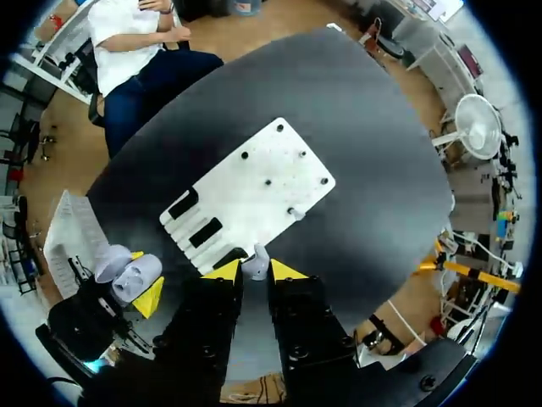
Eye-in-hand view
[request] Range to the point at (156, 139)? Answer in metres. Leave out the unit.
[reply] 0.306
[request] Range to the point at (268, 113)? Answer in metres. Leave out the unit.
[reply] 0.311
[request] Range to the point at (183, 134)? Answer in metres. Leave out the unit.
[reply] 0.307
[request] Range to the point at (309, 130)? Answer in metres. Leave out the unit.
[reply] 0.312
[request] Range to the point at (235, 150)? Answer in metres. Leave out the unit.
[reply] 0.302
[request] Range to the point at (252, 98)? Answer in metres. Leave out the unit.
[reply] 0.311
